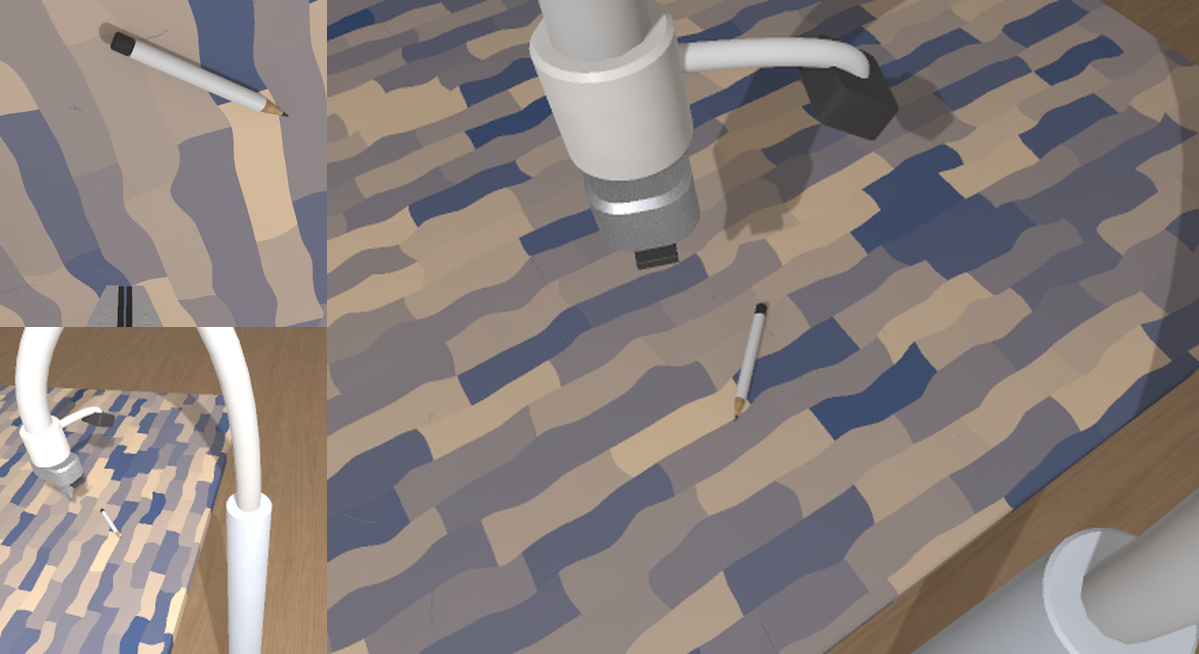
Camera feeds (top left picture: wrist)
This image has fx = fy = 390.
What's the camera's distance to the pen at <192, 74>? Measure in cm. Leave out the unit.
19
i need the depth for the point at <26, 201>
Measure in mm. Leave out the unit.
225
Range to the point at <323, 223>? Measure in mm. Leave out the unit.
258
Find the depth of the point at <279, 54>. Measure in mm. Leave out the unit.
200
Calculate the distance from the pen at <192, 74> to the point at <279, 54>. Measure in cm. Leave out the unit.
5
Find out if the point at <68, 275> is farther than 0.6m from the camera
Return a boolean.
False
